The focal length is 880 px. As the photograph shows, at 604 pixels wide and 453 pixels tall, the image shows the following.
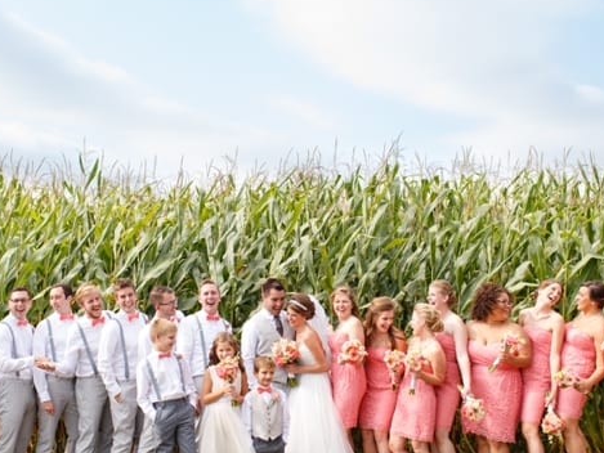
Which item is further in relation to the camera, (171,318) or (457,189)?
(457,189)

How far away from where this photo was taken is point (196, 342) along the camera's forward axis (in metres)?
7.70

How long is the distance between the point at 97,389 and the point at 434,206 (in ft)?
12.9

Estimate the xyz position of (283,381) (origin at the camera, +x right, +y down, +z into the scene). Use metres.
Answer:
(-0.16, 1.36, 7.68)

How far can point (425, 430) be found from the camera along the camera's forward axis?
756cm

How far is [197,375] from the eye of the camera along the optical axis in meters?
7.68

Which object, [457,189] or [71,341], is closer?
[71,341]

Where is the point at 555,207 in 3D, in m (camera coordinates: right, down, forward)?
(2.86, -0.21, 9.98)

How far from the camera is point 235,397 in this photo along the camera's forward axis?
23.7 ft

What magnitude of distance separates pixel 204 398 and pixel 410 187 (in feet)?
12.6

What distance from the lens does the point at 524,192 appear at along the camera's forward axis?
33.4 feet

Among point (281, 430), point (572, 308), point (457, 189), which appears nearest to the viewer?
point (281, 430)

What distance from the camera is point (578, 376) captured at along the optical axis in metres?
7.37

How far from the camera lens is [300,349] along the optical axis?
299 inches

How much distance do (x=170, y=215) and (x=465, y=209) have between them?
323cm

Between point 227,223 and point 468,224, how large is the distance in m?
2.53

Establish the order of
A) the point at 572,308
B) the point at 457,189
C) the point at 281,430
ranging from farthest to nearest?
the point at 457,189 > the point at 572,308 > the point at 281,430

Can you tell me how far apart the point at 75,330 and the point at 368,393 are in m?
2.72

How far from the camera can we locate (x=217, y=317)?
779 centimetres

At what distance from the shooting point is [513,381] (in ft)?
24.7

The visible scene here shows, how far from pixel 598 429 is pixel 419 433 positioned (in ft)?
7.60

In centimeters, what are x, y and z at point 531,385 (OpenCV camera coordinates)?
(197, 137, 755)

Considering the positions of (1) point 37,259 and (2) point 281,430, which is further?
(1) point 37,259
